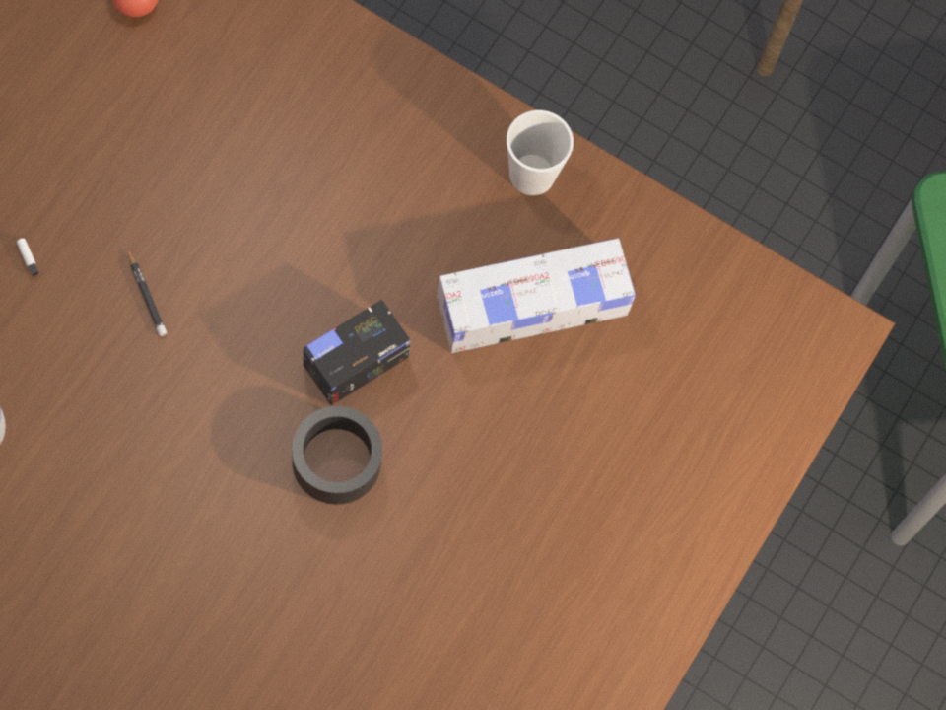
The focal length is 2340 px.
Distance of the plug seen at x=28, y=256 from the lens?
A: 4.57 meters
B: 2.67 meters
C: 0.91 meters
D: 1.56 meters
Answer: B
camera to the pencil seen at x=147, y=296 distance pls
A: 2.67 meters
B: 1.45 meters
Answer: A
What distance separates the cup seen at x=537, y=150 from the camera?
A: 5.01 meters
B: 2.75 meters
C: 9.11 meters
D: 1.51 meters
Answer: B
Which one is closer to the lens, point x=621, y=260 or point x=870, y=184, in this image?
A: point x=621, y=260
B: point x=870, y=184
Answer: A
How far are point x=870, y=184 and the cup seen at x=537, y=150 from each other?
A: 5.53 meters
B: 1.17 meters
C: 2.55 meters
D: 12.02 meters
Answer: B
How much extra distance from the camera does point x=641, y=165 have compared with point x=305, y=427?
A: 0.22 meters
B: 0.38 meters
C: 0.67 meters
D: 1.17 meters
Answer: D
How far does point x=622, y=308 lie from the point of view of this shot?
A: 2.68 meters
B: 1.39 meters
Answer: A
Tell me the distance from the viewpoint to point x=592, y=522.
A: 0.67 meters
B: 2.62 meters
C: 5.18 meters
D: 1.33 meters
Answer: B
